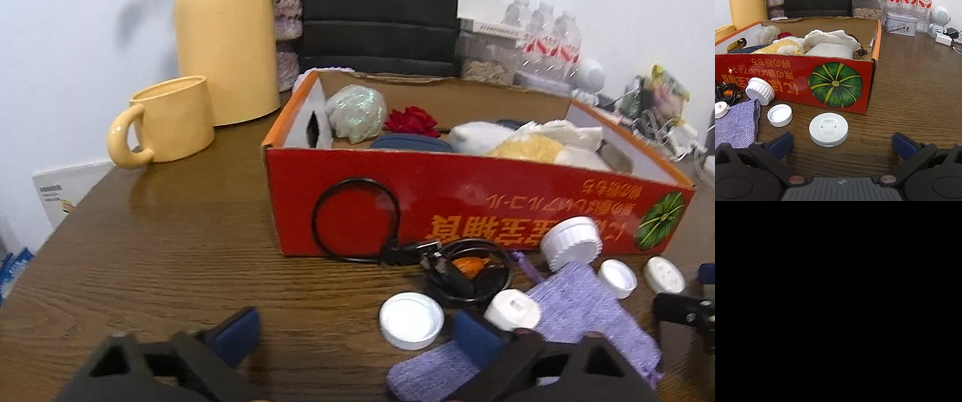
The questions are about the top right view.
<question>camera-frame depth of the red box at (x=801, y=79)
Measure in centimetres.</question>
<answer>16.9 centimetres</answer>
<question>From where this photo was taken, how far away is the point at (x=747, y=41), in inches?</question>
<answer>13.0 inches</answer>
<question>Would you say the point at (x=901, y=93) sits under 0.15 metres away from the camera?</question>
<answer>no</answer>
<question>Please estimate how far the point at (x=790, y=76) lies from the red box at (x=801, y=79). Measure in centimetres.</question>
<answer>1.4 centimetres</answer>
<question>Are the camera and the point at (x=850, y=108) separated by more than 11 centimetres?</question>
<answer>yes</answer>
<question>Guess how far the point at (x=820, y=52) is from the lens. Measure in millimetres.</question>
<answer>226 millimetres</answer>
